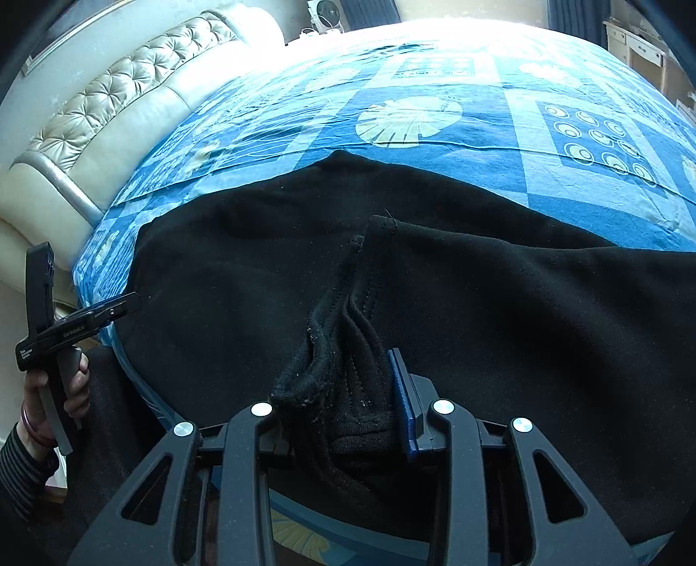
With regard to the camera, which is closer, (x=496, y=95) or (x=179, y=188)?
(x=496, y=95)

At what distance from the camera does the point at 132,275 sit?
0.786 ft

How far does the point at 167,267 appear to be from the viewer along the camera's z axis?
0.209 meters

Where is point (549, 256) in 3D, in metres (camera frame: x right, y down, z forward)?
(0.104, -0.019, 0.111)

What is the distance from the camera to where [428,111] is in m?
0.248

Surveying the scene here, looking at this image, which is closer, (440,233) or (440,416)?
(440,416)

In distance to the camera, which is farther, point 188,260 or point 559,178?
point 188,260

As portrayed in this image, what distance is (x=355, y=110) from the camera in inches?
11.63

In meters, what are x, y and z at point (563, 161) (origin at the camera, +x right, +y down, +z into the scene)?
(0.189, -0.117, 0.161)

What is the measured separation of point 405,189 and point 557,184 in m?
0.130

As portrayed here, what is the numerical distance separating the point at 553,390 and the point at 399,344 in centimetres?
8.1

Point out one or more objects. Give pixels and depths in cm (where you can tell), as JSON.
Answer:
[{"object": "cream tufted headboard", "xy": [109, 100]}, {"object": "pants", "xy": [344, 340], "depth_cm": 11.6}]

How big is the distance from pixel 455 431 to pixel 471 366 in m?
0.052

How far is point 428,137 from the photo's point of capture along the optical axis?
0.221m

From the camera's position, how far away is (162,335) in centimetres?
17.5

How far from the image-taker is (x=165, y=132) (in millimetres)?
772

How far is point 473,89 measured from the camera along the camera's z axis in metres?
0.257

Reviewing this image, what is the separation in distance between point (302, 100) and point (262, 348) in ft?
1.489
